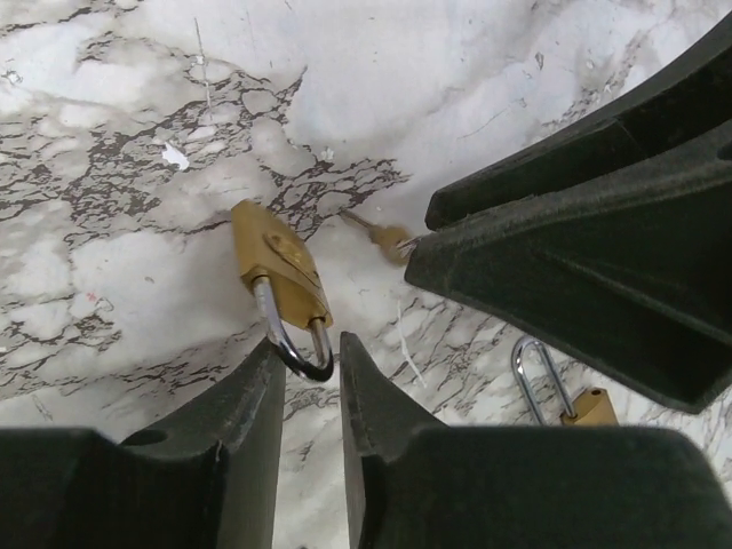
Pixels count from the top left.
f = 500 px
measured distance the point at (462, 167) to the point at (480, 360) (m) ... 0.088
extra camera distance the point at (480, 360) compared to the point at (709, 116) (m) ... 0.098
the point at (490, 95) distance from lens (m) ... 0.229
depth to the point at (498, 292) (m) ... 0.138
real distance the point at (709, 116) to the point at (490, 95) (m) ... 0.110
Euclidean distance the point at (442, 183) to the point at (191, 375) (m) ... 0.127
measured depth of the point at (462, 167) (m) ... 0.220
